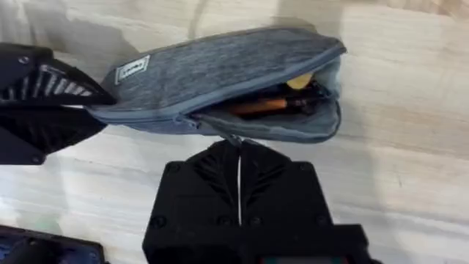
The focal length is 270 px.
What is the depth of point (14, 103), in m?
0.197
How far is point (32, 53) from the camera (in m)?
0.184
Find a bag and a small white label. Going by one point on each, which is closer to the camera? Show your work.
Bag: at (173, 86), depth ≈ 21.7 cm
Small white label: at (135, 67), depth ≈ 24.6 cm
Comparison: 21.7 < 24.6
Answer: bag
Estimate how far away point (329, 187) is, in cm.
32.9
